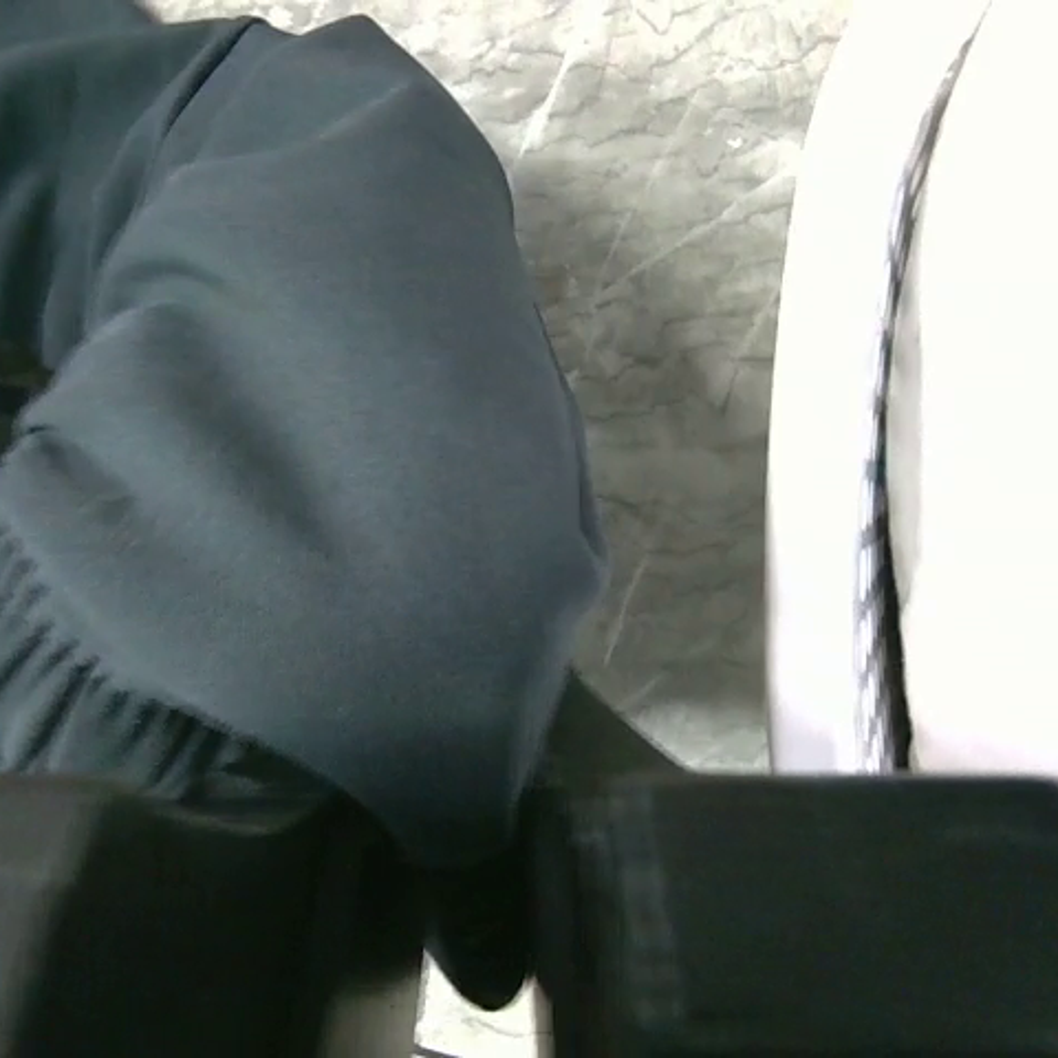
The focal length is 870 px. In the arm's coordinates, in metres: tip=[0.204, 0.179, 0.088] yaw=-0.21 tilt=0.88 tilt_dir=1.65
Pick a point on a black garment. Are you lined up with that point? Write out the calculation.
Black garment: pixel (283, 519)
Going straight down, the gripper lands at: (482, 632)
Gap right in the image ≈ -0.001 m
Gap up in the image ≈ 0.021 m
Image right, in the arm's axes = (cos(yaw), sin(yaw)) = (cos(-0.21), sin(-0.21)) = (0.978, -0.208)
Image up, in the arm's axes = (-sin(yaw), cos(yaw)) = (0.208, 0.978)
Move = gap right × image right + gap up × image up = -0.001 × (0.978, -0.208) + 0.021 × (0.208, 0.978) = (0.003, 0.021) m
Target = tip + move = (0.204, 0.179) + (0.003, 0.021) = (0.207, 0.200) m
Length of the move = √(0.003² + 0.021²) = 0.021 m
Lined up (within 0.02 m)? 0.021 ≥ 0.02, so no
